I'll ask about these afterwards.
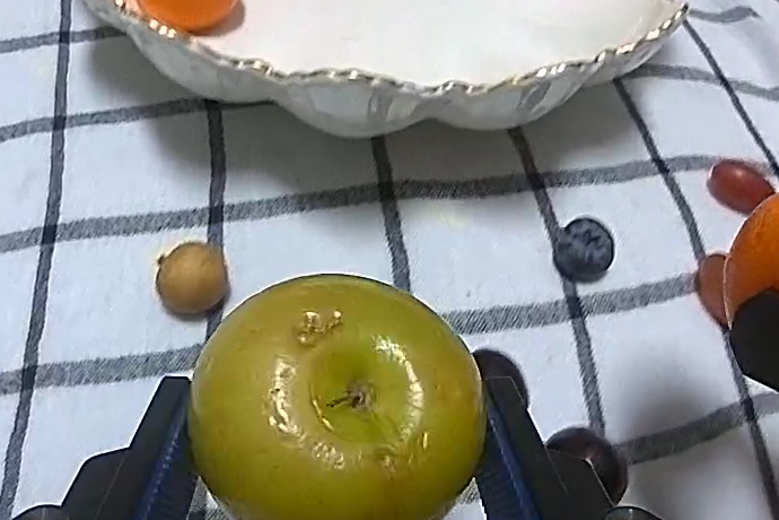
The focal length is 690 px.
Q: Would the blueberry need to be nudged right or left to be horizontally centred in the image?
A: Left.
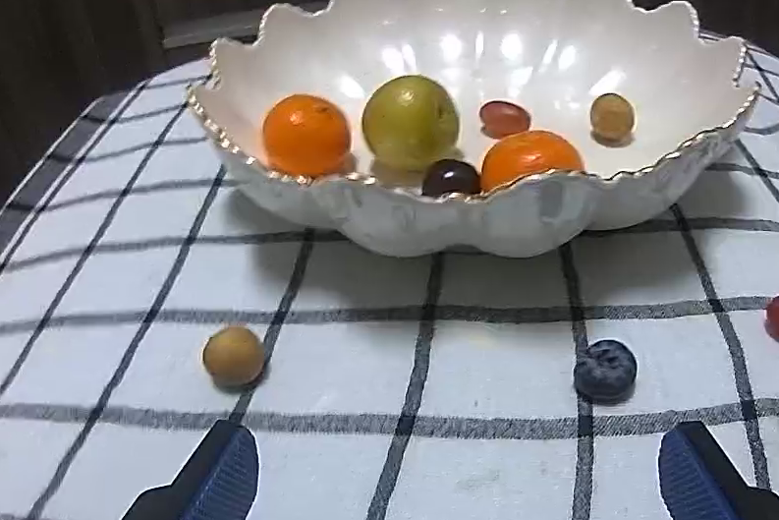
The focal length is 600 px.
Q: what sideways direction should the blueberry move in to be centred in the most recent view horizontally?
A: Left.
